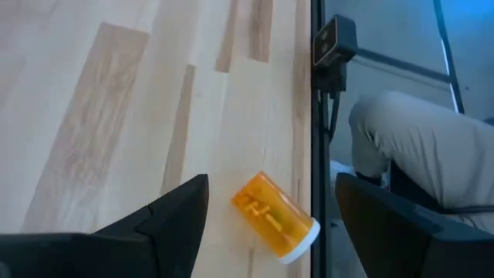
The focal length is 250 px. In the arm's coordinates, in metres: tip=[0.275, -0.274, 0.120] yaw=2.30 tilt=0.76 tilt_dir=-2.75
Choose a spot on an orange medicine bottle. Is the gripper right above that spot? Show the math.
Orange medicine bottle: pixel (282, 223)
Where the gripper would land: (218, 210)
Offset right in the picture ≈ 0.042 m
Offset up in the picture ≈ -0.012 m
Picture right, in the arm's axes = (cos(yaw), sin(yaw)) = (cos(2.30), sin(2.30)) = (-0.666, 0.746)
Picture up, in the arm's axes = (-sin(yaw), cos(yaw)) = (-0.746, -0.666)
Move = offset right · picture right + offset up · picture up = 0.042 · (-0.666, 0.746) + (-0.012) · (-0.746, -0.666) = (-0.019, 0.039) m
Goal = tip + move = (0.275, -0.274) + (-0.019, 0.039) = (0.256, -0.235) m
Length of the move = √((-0.019)² + 0.039²) = 0.043 m
Lined up (within 0.02 m)? 0.043 ≥ 0.02, so no
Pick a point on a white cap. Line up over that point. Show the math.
White cap: pixel (296, 253)
Where the gripper would land: (218, 210)
Offset right in the picture ≈ 0.051 m
Offset up in the picture ≈ -0.034 m
Picture right, in the arm's axes = (cos(yaw), sin(yaw)) = (cos(2.30), sin(2.30)) = (-0.666, 0.746)
Picture up, in the arm's axes = (-sin(yaw), cos(yaw)) = (-0.746, -0.666)
Move = offset right · picture right + offset up · picture up = 0.051 · (-0.666, 0.746) + (-0.034) · (-0.746, -0.666) = (-0.009, 0.061) m
Goal = tip + move = (0.275, -0.274) + (-0.009, 0.061) = (0.266, -0.213) m
Length of the move = √((-0.009)² + 0.061²) = 0.062 m
Lined up before moving (within 0.02 m)? 0.062 ≥ 0.02, so no
